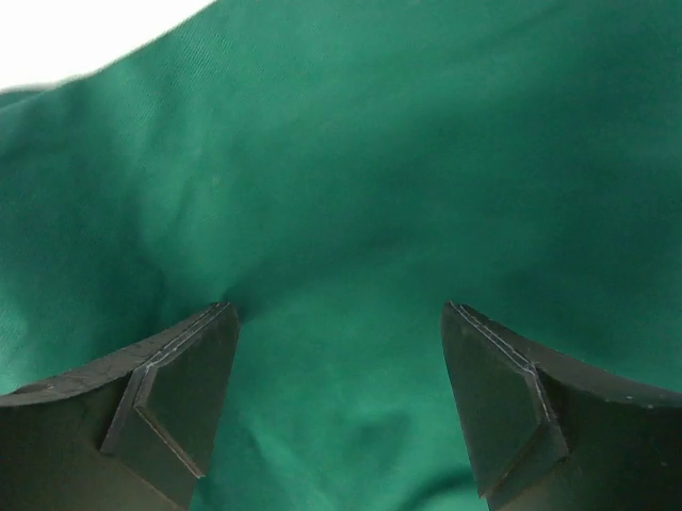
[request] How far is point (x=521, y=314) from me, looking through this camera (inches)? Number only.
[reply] 5.9
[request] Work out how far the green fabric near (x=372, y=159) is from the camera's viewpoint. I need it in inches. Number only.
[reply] 5.3
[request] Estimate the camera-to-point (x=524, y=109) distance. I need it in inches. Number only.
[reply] 4.9
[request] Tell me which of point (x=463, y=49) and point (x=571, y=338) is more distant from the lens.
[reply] point (x=571, y=338)
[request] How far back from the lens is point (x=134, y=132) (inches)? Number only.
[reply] 5.3
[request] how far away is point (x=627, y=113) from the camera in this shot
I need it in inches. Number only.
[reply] 4.8
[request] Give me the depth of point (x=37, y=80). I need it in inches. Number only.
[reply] 5.3
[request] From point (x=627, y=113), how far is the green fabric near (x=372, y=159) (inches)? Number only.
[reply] 3.0
